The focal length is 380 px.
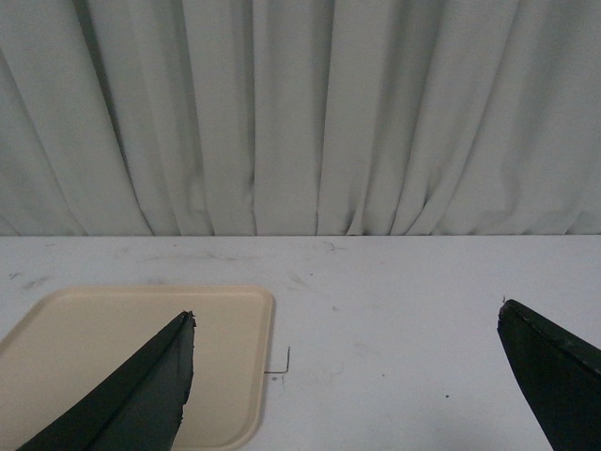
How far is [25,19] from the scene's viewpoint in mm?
432

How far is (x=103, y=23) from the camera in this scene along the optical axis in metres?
0.452

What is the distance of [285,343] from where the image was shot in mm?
434

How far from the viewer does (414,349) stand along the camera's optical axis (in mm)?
424

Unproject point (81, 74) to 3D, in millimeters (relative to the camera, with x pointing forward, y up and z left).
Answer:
(472, 198, 280)

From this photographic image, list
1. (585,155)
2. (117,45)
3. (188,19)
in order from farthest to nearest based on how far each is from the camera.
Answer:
(585,155)
(117,45)
(188,19)

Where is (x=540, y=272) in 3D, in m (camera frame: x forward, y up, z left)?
(0.539, -0.062, -0.348)

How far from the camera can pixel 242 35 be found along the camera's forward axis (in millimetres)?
442

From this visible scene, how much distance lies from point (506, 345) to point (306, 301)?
1.339ft

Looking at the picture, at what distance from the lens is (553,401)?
0.257 ft

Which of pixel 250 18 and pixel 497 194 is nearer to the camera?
pixel 250 18

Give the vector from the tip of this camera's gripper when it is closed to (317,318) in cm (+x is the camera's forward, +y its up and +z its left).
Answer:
(36.7, -8.7, -1.3)

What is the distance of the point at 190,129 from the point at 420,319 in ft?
1.306

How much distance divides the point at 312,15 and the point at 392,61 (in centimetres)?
11.2

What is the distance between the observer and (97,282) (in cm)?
53.8

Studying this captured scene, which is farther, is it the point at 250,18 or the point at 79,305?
the point at 79,305

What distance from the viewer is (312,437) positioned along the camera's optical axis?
0.339m

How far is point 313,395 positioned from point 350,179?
30.2 centimetres

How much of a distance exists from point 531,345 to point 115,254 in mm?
623

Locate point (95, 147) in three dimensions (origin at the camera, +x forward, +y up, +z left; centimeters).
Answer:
(53.2, 11.8, 29.5)

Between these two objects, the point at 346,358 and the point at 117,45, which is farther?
the point at 117,45

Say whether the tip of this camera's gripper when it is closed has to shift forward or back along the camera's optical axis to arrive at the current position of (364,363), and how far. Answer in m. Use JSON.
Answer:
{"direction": "forward", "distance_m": 0.308}

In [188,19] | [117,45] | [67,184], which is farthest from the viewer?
[67,184]

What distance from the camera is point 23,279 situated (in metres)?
0.547

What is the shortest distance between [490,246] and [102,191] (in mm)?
621

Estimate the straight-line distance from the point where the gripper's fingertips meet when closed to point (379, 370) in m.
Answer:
0.334

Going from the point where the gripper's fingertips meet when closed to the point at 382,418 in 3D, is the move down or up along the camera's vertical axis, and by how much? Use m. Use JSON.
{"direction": "down", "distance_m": 0.157}
